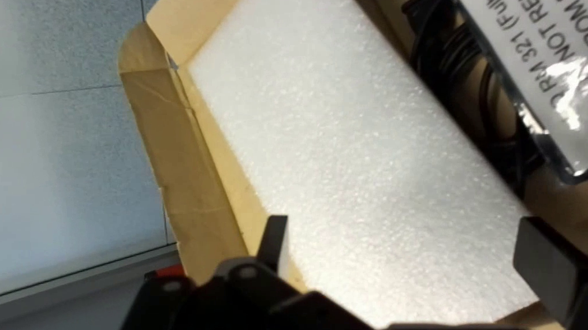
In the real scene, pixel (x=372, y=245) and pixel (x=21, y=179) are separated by 2.25 m, point to point.
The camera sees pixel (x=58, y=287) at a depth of 2.36 m.
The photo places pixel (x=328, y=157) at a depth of 0.25 m.
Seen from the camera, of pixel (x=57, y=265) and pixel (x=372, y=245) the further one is pixel (x=57, y=265).
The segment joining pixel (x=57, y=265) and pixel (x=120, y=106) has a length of 0.98 m.
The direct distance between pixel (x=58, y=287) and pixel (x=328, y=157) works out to 2.57 m.
